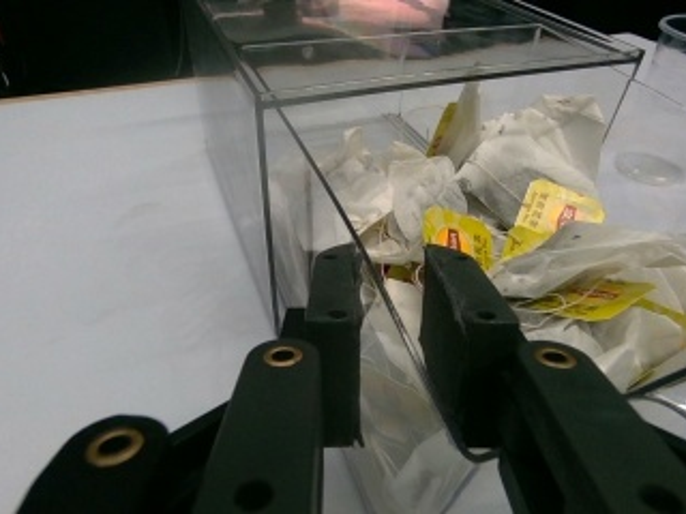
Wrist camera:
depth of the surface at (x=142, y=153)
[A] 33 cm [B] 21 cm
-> [A]
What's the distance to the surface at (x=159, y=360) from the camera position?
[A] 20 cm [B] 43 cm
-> [A]
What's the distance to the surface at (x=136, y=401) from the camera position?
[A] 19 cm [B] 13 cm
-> [A]
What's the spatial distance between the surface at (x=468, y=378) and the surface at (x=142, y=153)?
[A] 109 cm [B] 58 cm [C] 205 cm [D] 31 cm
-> [D]
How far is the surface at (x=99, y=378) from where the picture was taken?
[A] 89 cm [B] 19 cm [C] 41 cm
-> [B]
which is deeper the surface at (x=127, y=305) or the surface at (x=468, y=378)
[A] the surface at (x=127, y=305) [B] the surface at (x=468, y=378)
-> [A]
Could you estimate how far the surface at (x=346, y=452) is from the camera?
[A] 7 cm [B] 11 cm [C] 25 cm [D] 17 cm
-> [D]
